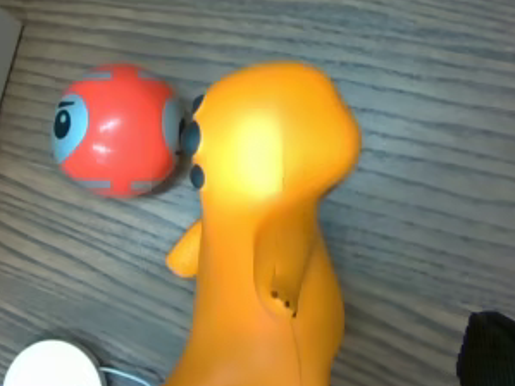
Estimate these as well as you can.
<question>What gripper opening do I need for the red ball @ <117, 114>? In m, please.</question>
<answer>0.05m</answer>
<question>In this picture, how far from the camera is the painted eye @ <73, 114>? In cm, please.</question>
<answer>23cm</answer>
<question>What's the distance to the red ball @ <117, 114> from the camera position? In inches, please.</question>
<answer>9in</answer>
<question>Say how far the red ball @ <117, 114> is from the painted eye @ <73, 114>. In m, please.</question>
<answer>0.02m</answer>
